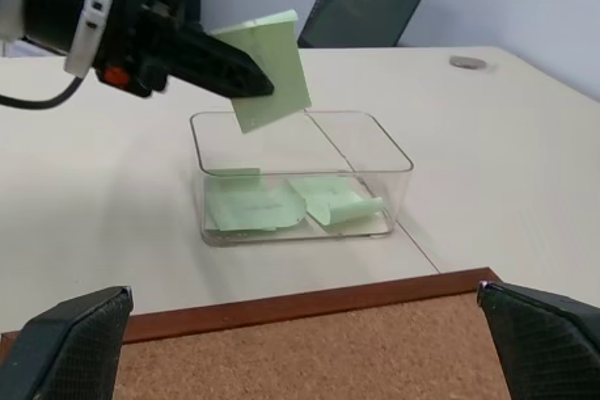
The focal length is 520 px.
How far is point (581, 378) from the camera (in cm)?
7.0
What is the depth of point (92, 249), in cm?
34.8
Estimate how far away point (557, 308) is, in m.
0.08
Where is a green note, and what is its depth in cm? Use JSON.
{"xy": [269, 54], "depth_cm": 29.3}
